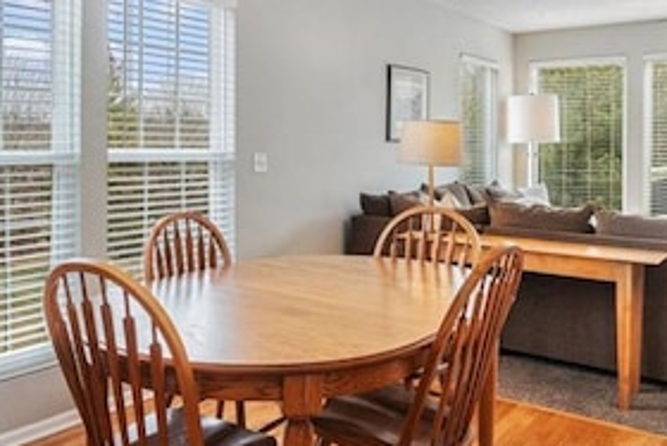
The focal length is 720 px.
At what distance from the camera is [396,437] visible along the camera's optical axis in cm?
195

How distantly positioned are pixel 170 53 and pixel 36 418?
1.79 metres

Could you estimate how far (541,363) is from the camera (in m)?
4.19

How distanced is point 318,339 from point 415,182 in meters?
3.91

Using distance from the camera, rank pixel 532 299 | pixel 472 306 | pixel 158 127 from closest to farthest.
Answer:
pixel 472 306 < pixel 158 127 < pixel 532 299

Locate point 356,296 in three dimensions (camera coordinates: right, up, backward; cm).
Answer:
(6, -23, -231)

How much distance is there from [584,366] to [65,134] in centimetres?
294

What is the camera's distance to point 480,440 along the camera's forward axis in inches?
104

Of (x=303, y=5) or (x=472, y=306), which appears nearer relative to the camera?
(x=472, y=306)

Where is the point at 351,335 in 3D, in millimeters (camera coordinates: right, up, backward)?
(38, -281, -1878)

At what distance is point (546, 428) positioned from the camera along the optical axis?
328 cm

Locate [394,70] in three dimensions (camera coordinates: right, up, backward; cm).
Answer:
(43, 113, -525)

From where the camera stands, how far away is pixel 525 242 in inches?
154

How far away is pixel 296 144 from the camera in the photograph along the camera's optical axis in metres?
4.32

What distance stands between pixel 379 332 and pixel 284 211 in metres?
2.41

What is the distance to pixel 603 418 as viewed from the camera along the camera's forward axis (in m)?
3.41

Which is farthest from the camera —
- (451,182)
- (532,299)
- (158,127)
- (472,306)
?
(451,182)

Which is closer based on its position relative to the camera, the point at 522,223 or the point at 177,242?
the point at 177,242

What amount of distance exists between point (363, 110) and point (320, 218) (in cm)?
88

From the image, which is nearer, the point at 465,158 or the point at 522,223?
the point at 522,223

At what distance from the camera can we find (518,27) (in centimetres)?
699

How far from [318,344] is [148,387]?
0.42 m

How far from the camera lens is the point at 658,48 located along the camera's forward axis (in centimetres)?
665
